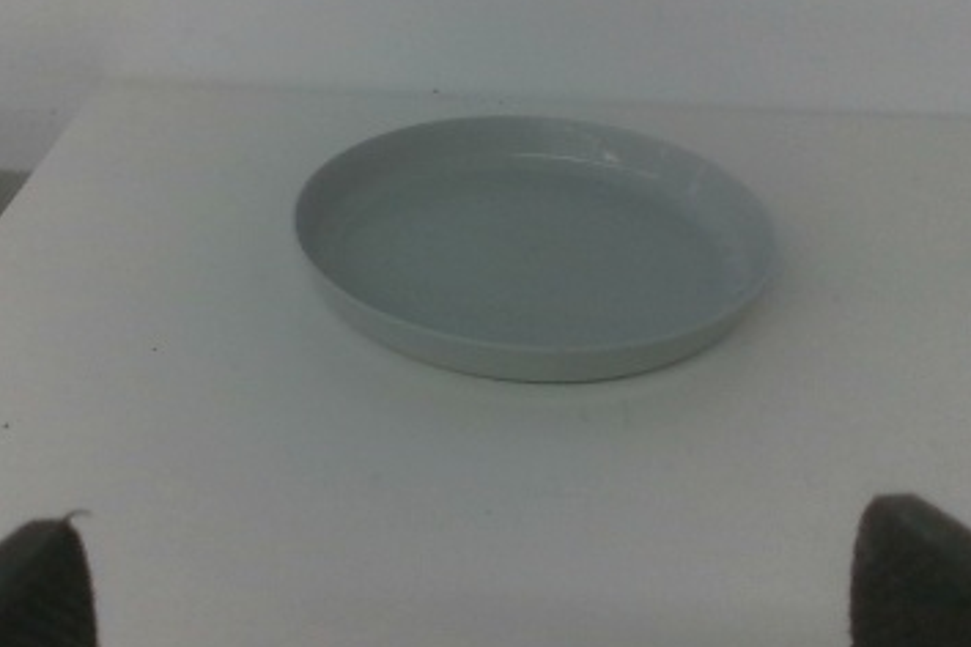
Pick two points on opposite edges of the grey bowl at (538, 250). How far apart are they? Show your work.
True size ~ 17.6 cm
Opposite edges: (303, 248), (772, 248)
Size in the image = 772 - 303 = 469 px
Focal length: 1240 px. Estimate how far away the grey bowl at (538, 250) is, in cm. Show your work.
Distance = focal length * true size / size in the image = 1240 * 17.6 / 469 = 46.5 cm
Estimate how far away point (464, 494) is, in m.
0.365
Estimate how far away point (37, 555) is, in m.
0.105
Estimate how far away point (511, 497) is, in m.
0.364
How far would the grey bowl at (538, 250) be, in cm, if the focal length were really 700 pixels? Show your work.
Distance = focal length * true size / size in the image = 700 * 17.6 / 469 = 26.3 cm
